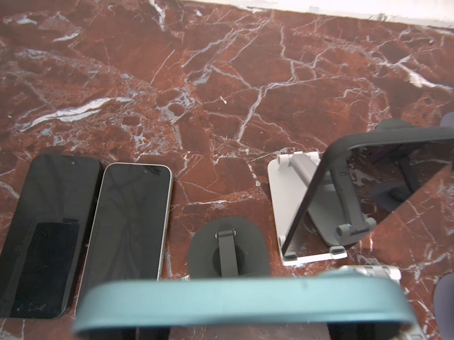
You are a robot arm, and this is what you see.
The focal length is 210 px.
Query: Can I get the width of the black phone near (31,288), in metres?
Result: The black phone near (31,288): about 0.073 m.
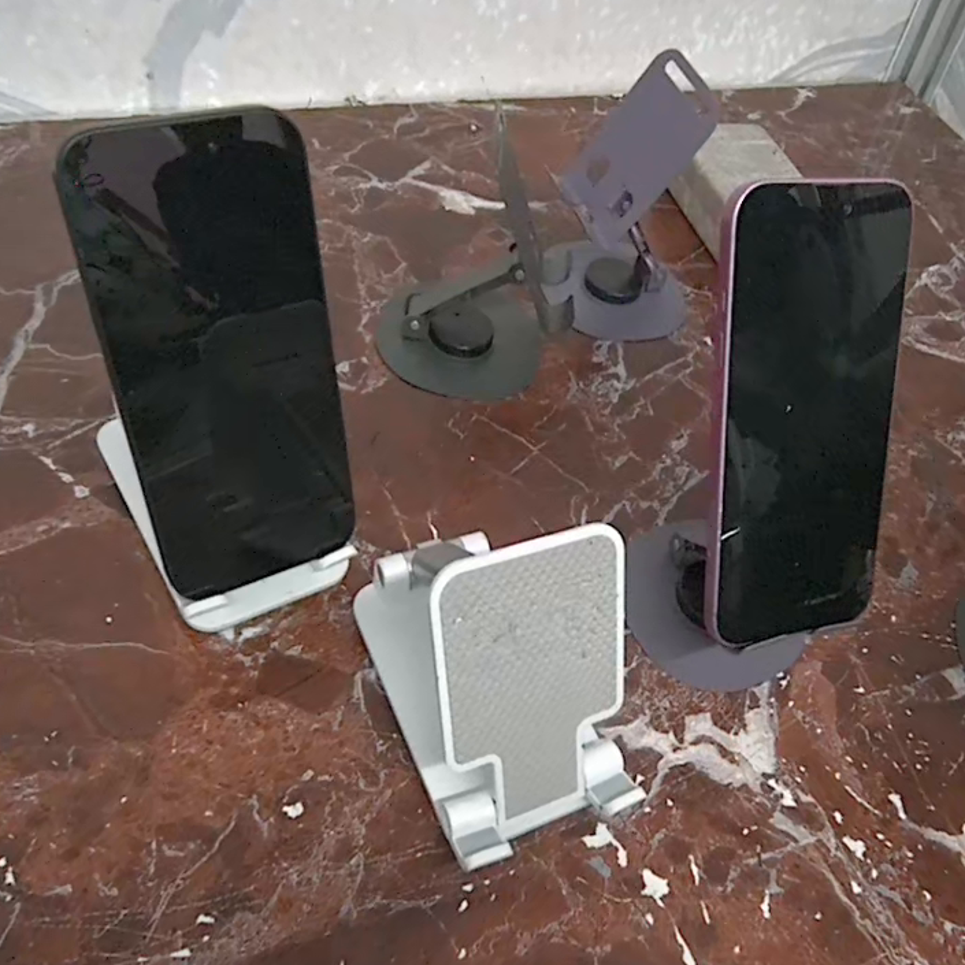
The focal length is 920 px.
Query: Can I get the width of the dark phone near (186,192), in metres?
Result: The dark phone near (186,192): about 0.070 m.
